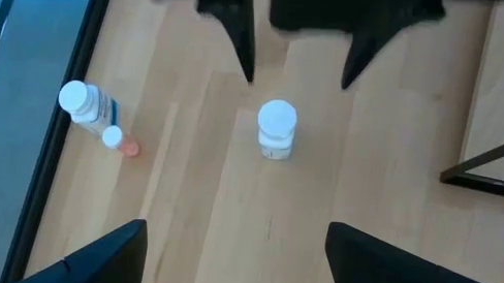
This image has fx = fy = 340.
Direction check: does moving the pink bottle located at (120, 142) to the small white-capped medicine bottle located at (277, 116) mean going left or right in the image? right
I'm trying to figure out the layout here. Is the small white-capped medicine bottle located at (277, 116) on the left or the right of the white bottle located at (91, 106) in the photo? right
